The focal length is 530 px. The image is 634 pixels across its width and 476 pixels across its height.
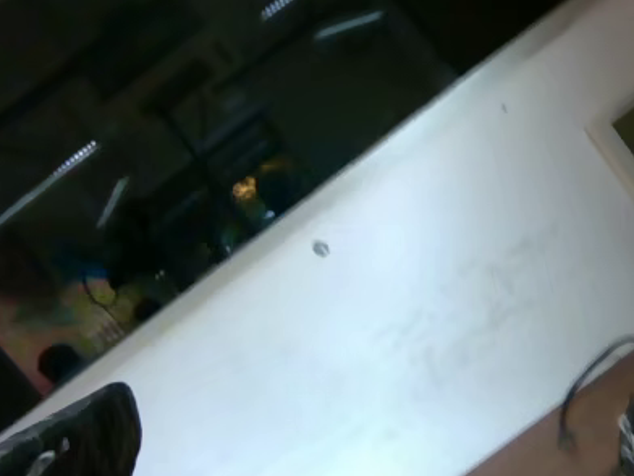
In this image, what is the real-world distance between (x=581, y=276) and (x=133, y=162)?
6.493 feet

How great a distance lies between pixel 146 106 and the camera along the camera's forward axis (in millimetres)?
2205

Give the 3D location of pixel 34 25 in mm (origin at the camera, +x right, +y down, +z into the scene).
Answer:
(-1055, -806, 2093)

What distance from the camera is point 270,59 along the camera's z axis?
2122 millimetres

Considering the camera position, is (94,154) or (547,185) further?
(94,154)

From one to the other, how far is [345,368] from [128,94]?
189.6cm

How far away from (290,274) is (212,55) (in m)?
1.734

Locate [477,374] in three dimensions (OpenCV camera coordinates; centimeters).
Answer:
(19.9, 16.9, 63.3)

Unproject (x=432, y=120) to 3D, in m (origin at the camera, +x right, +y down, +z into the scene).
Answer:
(0.139, -0.140, 0.612)

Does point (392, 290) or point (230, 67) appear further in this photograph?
point (230, 67)

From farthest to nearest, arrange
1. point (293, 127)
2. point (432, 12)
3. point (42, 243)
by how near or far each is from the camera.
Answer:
point (42, 243) → point (293, 127) → point (432, 12)

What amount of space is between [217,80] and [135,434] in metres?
2.194

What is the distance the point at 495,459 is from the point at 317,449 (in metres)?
0.219

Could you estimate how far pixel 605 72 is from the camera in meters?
0.587

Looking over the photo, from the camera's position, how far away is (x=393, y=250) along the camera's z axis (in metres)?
0.629

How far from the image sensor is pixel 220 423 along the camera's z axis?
0.666 m

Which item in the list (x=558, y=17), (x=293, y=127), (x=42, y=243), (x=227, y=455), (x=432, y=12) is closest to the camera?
(x=558, y=17)

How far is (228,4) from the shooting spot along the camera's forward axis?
2117 millimetres

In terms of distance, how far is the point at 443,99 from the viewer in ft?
1.999

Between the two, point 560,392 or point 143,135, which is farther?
point 143,135

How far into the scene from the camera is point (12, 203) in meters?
2.327

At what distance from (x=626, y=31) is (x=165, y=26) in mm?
1936

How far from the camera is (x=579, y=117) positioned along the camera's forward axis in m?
0.595
